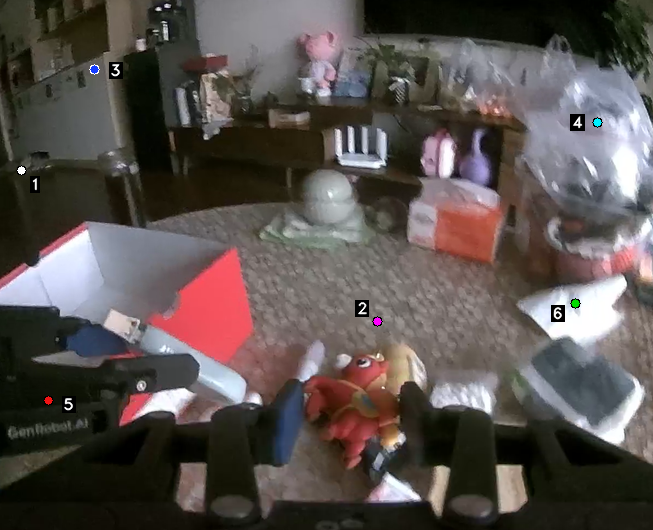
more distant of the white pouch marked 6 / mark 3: Mark 3.
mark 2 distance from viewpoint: 45.0 centimetres.
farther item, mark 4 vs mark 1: Mark 1.
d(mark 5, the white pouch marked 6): 48.6 centimetres.
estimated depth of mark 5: 11.7 centimetres.
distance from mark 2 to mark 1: 495.8 centimetres.
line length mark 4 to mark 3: 330.8 centimetres.
